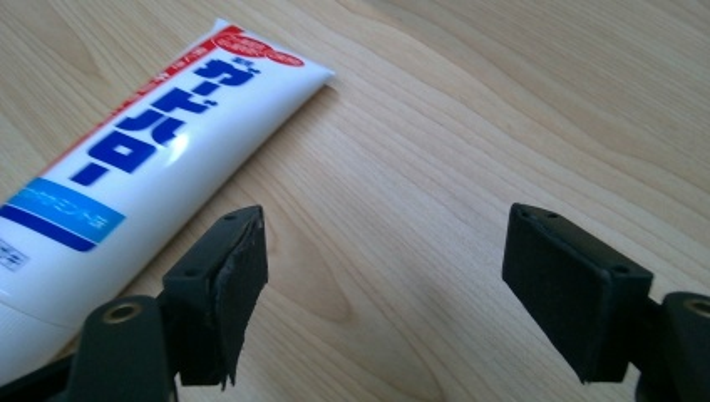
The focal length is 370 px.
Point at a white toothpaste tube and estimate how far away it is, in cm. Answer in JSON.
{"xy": [94, 215], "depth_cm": 10.4}
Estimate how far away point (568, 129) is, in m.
0.16
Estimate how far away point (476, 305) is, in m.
0.13
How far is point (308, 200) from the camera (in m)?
0.14
